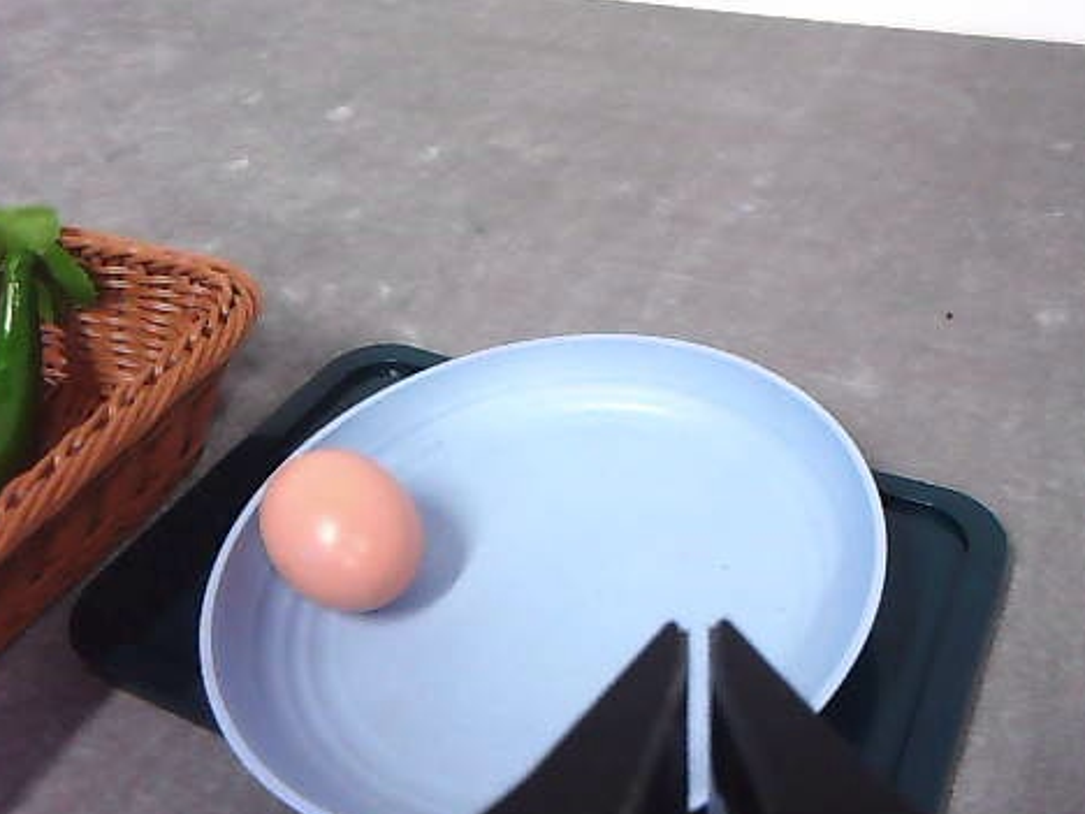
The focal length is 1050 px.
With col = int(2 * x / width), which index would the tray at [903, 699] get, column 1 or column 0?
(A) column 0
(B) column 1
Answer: (B) column 1
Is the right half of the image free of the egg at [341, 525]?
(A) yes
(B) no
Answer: (A) yes
